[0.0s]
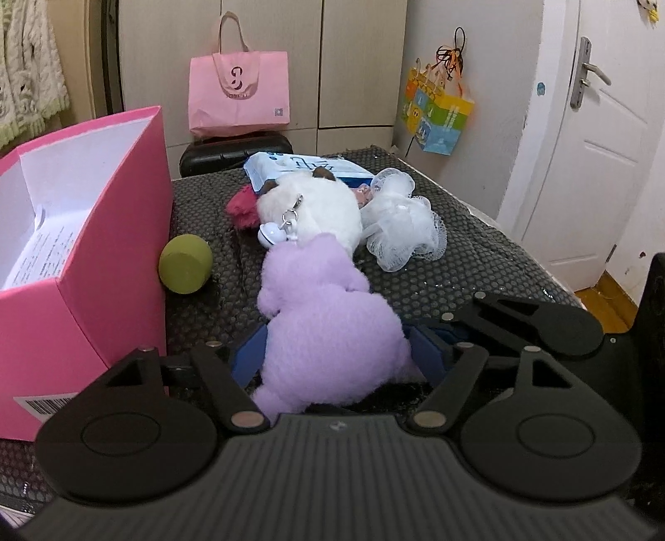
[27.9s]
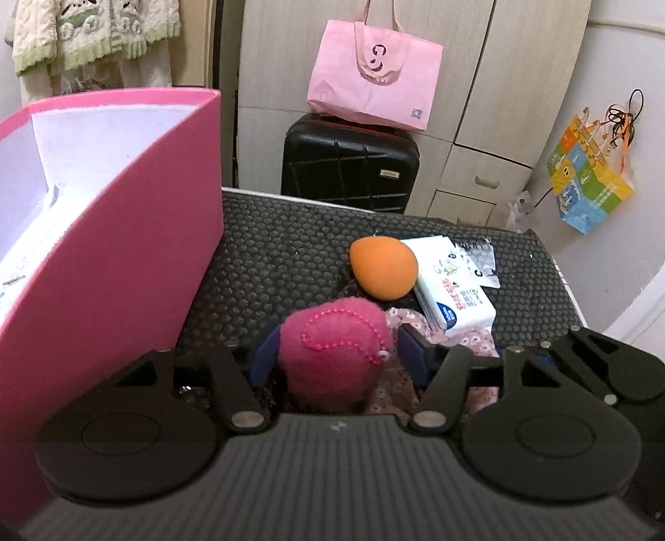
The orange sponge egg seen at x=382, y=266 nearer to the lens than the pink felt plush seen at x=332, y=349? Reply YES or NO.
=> NO
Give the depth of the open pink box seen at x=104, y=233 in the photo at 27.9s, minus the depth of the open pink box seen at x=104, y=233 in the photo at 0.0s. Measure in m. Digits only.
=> -0.020
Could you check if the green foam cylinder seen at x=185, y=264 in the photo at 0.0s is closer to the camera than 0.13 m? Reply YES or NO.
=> NO
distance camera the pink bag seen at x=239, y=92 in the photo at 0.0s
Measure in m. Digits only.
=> 0.812
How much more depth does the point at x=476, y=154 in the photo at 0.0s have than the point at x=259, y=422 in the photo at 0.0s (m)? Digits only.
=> 0.750
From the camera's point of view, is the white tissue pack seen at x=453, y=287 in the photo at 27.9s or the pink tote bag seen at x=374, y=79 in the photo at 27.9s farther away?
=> pink tote bag
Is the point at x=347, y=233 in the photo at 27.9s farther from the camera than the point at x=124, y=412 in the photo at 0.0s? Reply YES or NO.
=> YES
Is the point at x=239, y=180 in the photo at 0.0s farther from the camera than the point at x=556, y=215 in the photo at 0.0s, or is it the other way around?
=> point at x=556, y=215 in the photo at 0.0s
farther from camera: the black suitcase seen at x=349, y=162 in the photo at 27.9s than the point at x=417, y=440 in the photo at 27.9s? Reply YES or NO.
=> YES
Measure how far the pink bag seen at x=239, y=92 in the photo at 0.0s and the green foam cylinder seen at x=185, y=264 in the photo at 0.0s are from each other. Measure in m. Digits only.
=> 0.821
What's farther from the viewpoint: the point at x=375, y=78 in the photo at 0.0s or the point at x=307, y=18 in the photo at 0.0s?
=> point at x=375, y=78 in the photo at 0.0s
